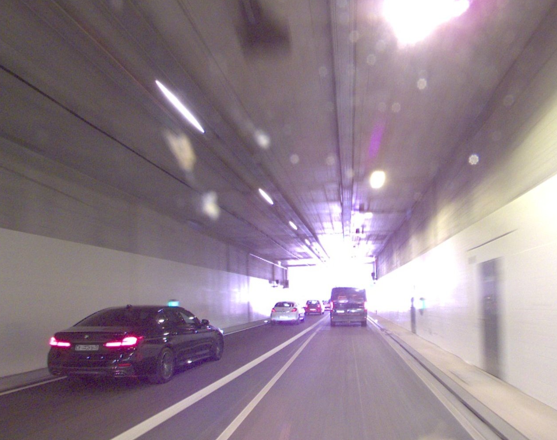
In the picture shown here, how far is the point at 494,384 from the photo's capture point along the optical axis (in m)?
6.60

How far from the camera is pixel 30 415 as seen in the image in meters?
6.11

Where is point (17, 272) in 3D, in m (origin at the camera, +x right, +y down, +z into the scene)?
(-5.50, 1.19, 9.80)

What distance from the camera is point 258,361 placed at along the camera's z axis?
10623mm

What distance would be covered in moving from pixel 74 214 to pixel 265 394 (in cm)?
764

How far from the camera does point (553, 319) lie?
514 cm

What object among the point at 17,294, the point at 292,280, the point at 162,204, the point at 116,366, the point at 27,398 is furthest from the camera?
the point at 292,280

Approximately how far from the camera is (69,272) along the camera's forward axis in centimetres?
1139

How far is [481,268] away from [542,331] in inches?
106

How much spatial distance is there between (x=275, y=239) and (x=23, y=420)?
19847 mm

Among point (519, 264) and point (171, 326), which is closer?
point (519, 264)

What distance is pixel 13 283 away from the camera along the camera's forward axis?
379 inches

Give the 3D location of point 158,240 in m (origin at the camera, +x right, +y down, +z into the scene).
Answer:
(-4.26, 0.83, 16.28)

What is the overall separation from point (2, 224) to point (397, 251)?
57.6ft

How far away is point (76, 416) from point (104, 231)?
7.67 m

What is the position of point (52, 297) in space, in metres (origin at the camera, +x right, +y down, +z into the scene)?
(-5.29, 1.89, 10.66)

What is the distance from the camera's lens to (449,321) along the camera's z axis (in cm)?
1089

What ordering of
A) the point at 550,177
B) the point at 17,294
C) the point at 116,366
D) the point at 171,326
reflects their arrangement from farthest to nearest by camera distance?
the point at 17,294 > the point at 171,326 > the point at 116,366 > the point at 550,177

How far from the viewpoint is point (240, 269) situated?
2658 centimetres

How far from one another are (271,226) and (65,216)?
10.6 metres

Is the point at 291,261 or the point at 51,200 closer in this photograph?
the point at 51,200

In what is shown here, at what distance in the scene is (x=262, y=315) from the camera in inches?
1232

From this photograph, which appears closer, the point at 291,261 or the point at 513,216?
the point at 513,216
